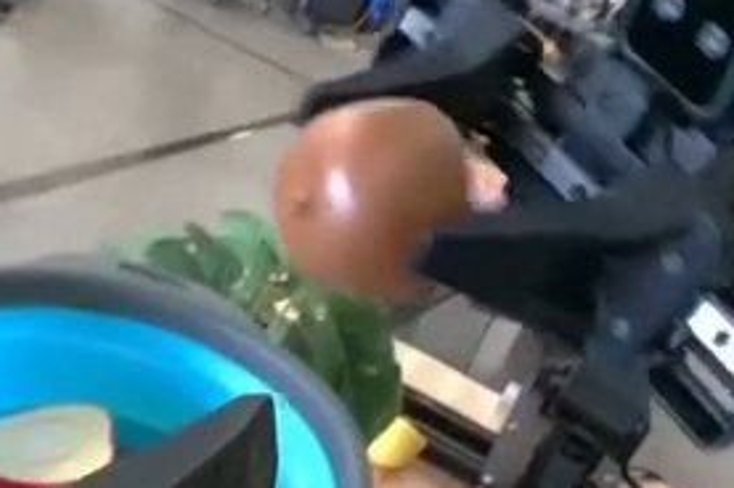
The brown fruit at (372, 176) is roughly 4.6 cm across.
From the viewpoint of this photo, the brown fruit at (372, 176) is 19.8 cm away.
